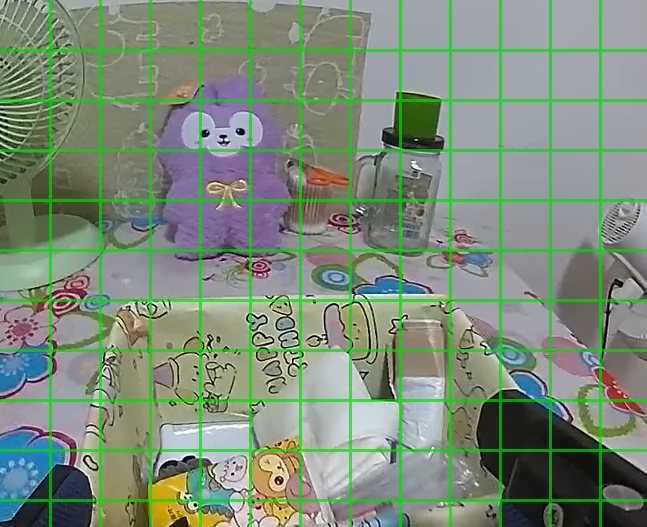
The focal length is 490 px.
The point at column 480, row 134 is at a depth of 69 centimetres.
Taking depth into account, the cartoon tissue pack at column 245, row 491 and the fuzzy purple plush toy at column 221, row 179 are 38 centimetres apart.
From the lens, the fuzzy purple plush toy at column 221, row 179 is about 51 centimetres away.
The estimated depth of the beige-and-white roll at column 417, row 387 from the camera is 27 centimetres.
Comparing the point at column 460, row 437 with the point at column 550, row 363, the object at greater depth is the point at column 550, row 363.
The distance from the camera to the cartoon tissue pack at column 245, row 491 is 18 centimetres.
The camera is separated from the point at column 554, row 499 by 7 centimetres.
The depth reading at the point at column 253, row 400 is 28 centimetres.
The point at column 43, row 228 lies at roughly 51 centimetres from the camera.
